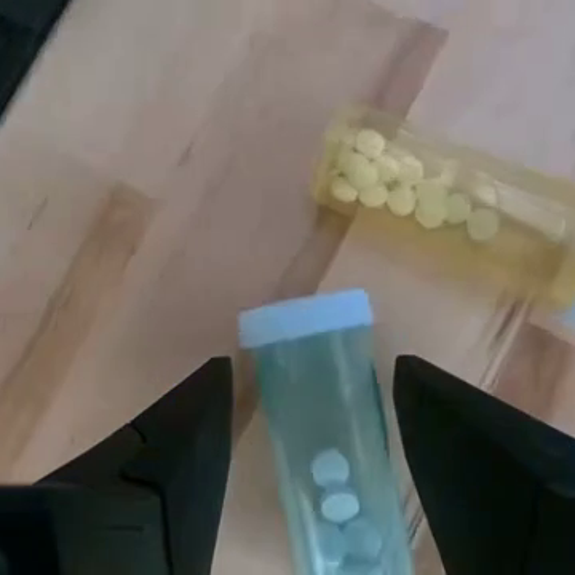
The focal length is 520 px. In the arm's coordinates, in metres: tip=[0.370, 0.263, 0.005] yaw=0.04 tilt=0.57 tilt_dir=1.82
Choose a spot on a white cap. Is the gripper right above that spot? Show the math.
White cap: pixel (331, 312)
Going straight down, the gripper lands at: (323, 375)
Error right in the picture ≈ 0.003 m
Error up in the picture ≈ 0.014 m
Picture right, in the arm's axes = (cos(yaw), sin(yaw)) = (cos(0.04), sin(0.04)) = (0.999, 0.040)
Picture up, in the arm's axes = (-sin(yaw), cos(yaw)) = (-0.040, 0.999)
Move = error right × picture right + error up × picture up = 0.003 × (0.999, 0.040) + 0.014 × (-0.040, 0.999) = (0.002, 0.014) m
New position = tip + move = (0.370, 0.263) + (0.002, 0.014) = (0.372, 0.277) m
Length of the move = √(0.002² + 0.014²) = 0.014 m
Lined up (within 0.02 m)? 0.014 < 0.02, so yes
